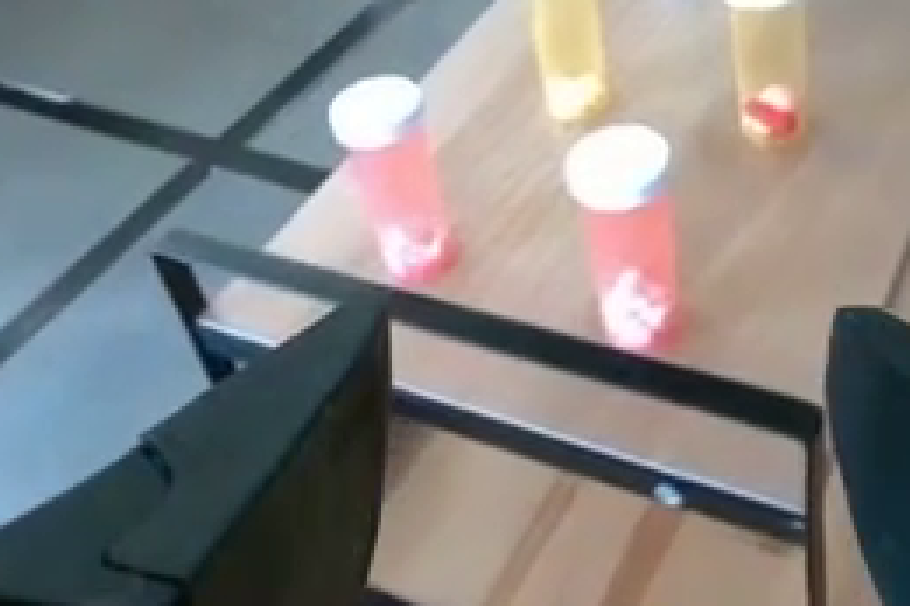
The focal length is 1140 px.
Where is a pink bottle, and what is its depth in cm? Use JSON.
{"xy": [617, 159], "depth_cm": 28.5}
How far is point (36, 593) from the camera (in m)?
0.06
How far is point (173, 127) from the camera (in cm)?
225.3
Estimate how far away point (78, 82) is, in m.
2.46
